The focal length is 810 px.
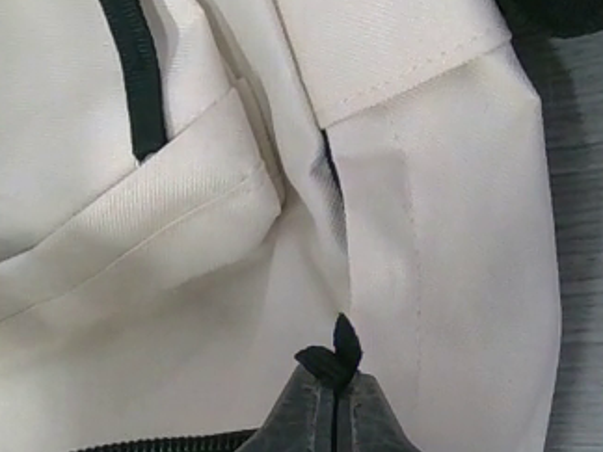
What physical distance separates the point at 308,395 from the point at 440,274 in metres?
0.074

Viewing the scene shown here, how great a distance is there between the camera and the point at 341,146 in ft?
0.657

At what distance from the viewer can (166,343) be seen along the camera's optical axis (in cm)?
25.5

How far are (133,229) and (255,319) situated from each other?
44 mm

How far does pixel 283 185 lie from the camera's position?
0.226m

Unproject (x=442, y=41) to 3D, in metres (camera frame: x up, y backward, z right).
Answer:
(0.041, -0.184, 0.032)

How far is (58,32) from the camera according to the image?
235mm

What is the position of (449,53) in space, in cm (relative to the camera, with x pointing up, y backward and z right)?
(3.9, -18.4, 3.4)

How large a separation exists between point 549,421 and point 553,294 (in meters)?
0.048

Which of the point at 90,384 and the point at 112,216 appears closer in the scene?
the point at 112,216

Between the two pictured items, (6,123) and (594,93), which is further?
(6,123)

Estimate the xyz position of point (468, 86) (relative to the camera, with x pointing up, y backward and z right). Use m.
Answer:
(0.032, -0.186, 0.038)

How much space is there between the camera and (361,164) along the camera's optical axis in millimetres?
197

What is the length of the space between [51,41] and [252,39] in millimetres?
64

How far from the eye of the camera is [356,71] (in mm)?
195

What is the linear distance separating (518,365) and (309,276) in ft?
0.218

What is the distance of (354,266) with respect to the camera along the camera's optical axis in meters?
0.196

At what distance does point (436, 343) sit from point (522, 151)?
0.049 meters

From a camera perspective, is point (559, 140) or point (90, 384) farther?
point (90, 384)

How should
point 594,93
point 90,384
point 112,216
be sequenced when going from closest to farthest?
point 594,93 → point 112,216 → point 90,384

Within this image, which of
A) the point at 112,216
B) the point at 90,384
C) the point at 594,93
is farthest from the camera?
the point at 90,384

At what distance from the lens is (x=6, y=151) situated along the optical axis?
0.823ft

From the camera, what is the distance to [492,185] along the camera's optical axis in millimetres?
186
